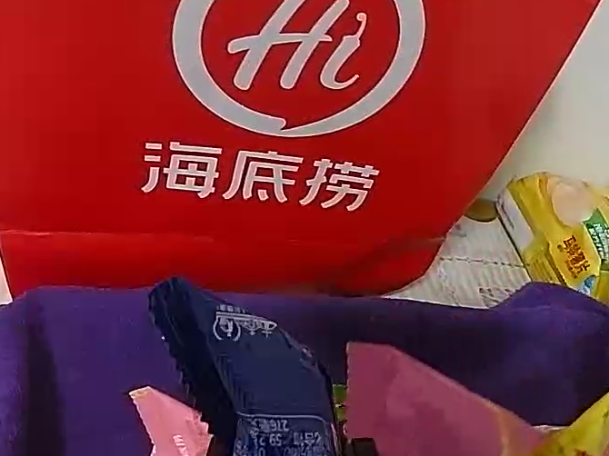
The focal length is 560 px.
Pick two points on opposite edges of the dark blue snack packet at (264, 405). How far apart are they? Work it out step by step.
True size ≈ 2.5 cm
Endpoints: (209, 426), (328, 382)
Size in the image = √((328 − 209)² + (426 − 382)²) = 127 px
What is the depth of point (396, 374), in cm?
16.3
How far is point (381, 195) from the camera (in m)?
0.239
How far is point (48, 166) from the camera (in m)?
0.197
